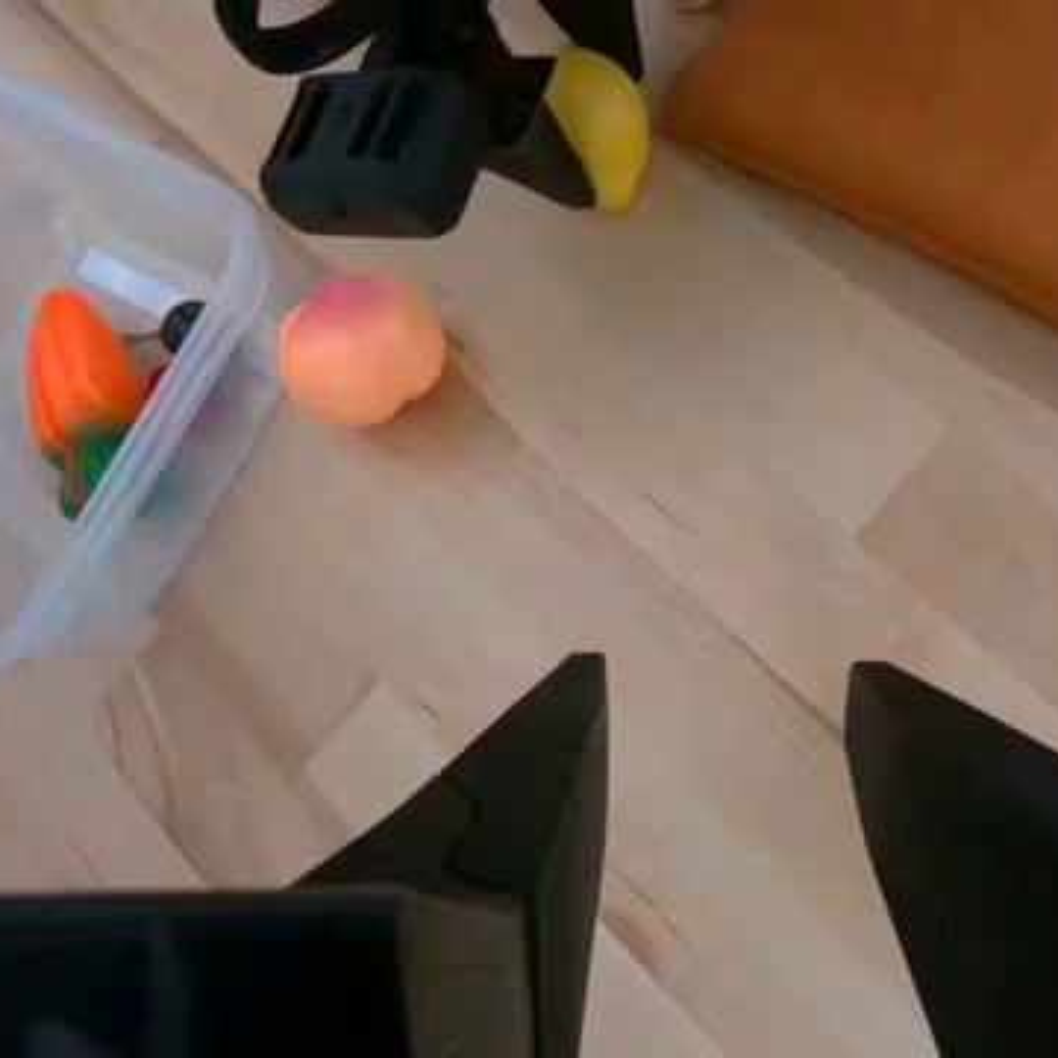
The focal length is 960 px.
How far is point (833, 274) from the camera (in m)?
0.316
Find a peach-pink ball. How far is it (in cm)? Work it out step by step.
Pixel: (362, 348)
Edges: (292, 396), (425, 304)
Apparent size = sqrt((425 - 292)^2 + (396 - 304)^2) = 162 px
Real size ≈ 5.2 cm
Depth = focal length * real size / apparent size = 960 * 5.2 / 162 = 30.8 cm
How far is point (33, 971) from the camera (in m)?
0.035
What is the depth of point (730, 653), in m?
0.302
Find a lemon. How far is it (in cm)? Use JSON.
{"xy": [603, 124], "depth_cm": 30.9}
